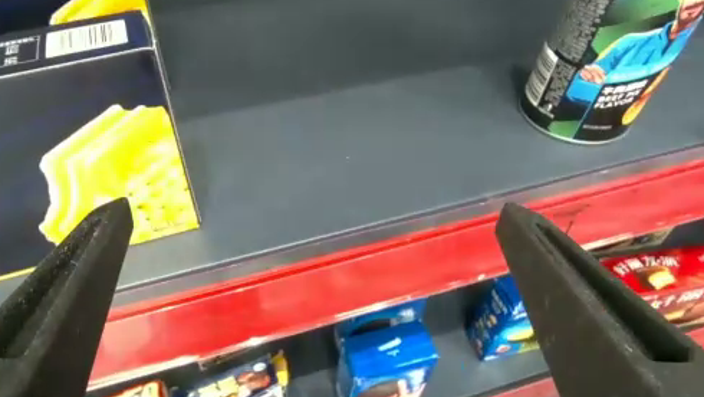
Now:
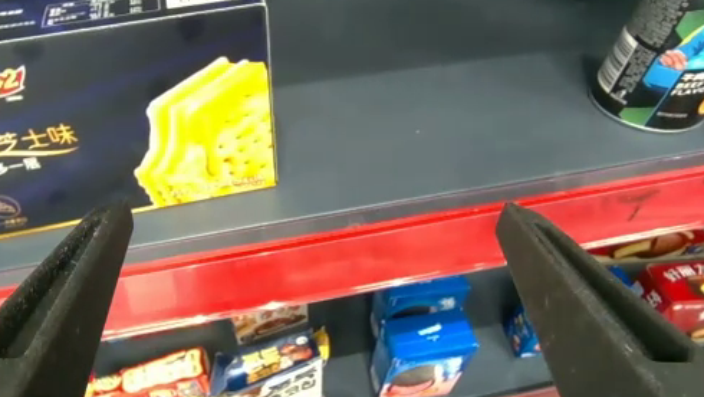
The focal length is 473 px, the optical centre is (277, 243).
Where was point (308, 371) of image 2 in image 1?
out of view
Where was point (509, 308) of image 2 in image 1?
[470, 313]
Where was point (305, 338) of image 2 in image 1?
[263, 364]
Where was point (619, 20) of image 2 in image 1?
[545, 29]
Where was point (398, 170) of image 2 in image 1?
[328, 201]
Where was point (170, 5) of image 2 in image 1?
[49, 53]
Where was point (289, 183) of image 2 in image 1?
[213, 223]
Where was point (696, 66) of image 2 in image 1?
[614, 80]
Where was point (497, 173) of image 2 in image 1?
[429, 198]
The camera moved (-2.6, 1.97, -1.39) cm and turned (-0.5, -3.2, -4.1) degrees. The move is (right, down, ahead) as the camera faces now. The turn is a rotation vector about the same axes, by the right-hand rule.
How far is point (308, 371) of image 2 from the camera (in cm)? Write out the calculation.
In image 1: out of view, so can't triangulate
Depth ≈ 49.4 cm
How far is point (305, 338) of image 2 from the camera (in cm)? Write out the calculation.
In image 1: (263, 364)
Lens distortion: small
Without the rotation = (263, 364) rotated by (0.5, 3.2, 4.1) degrees = (281, 359)
Parallax in x = 281 - 305 = -24 px
Pixels from centre = 281 - 277 = 4 px
Depth = (focal length × move right - pixels from centre × move ahead) / parallax = (473 × (-2.6) - 4 × (-1.39)) / (-24) = (-1229.8 - (-5.56)) / (-24) = -1224.24 / (-24) = 51.0 cm
